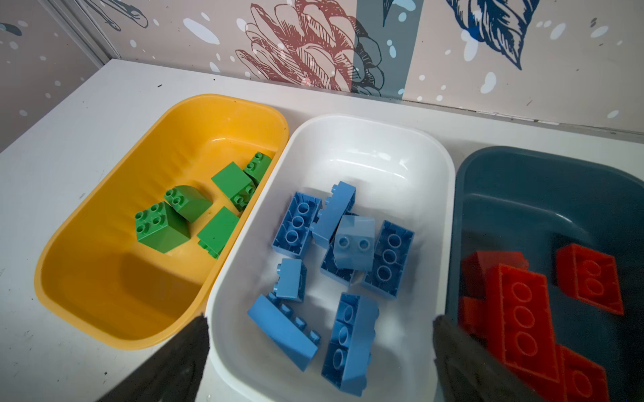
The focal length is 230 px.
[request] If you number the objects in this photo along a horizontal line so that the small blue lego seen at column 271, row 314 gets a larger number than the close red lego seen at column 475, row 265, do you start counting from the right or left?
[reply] right
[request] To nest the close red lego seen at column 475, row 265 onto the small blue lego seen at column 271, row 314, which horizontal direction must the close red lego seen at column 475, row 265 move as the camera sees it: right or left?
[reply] left
